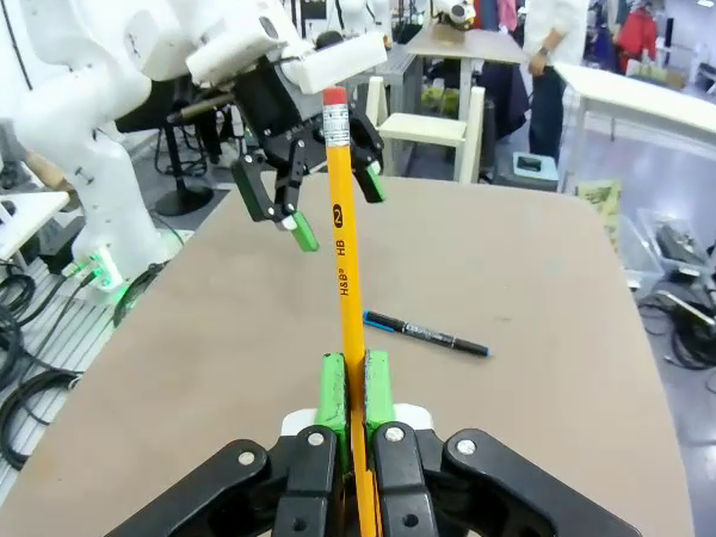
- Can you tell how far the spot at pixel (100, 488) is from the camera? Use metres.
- 0.285 metres from the camera.
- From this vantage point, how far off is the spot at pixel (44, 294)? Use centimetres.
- Looks like 70.0 centimetres.
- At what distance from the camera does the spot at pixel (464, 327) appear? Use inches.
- Somewhere near 17.0 inches.
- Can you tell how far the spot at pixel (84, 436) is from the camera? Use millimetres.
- Close to 325 millimetres.
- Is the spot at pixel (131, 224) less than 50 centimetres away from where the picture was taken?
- no
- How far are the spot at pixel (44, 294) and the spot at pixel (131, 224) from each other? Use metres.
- Roughly 0.258 metres.
